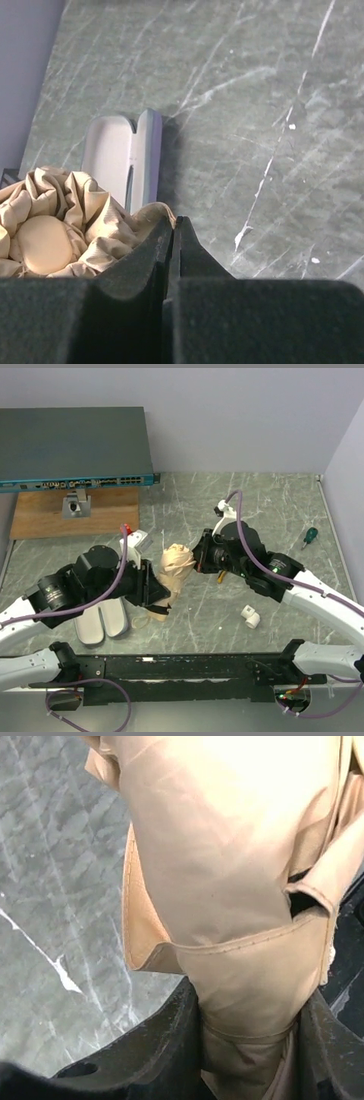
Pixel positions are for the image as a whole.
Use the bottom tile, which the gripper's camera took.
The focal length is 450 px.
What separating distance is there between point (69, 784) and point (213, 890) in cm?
31.6

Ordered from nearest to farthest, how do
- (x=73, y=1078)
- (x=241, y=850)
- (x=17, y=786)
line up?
(x=73, y=1078), (x=241, y=850), (x=17, y=786)

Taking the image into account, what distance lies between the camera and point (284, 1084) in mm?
123

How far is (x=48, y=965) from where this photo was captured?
35.9 cm

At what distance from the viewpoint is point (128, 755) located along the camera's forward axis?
9.8cm

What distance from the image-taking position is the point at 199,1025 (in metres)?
0.12

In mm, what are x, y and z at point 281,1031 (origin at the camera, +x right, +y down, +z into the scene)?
(28, 32, 122)

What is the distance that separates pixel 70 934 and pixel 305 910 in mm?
283

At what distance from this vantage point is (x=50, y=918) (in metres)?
0.36

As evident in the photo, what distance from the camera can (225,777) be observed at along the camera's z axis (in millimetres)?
93

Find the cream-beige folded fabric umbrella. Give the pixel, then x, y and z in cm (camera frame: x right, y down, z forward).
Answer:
[231, 842], at (1.1, -1.6, 9.6)

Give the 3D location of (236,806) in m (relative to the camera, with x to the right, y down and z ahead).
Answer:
(0.012, -0.023, 0.094)

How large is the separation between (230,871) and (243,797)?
0.052ft

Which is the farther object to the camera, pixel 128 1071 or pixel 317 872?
pixel 317 872

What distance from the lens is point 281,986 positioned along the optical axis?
0.11 metres

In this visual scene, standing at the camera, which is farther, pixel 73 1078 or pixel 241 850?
pixel 241 850

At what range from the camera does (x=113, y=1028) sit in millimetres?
366

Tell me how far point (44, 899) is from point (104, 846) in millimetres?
64
